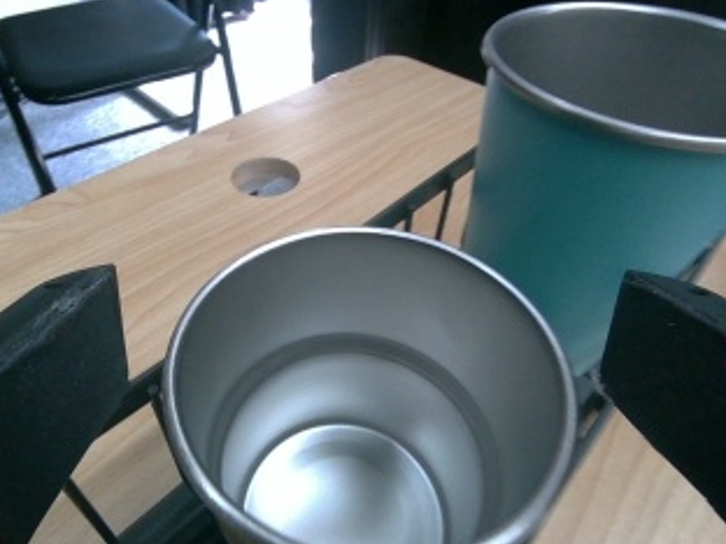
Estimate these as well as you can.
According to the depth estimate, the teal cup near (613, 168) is 12.4 cm from the camera.
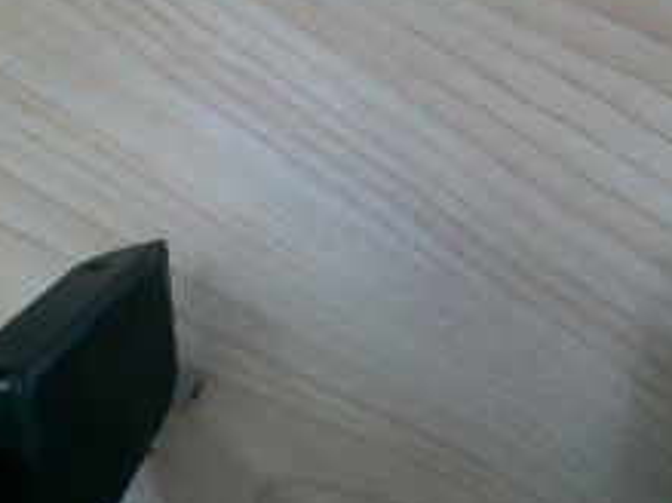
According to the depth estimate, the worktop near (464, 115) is 12.4 cm from the camera.
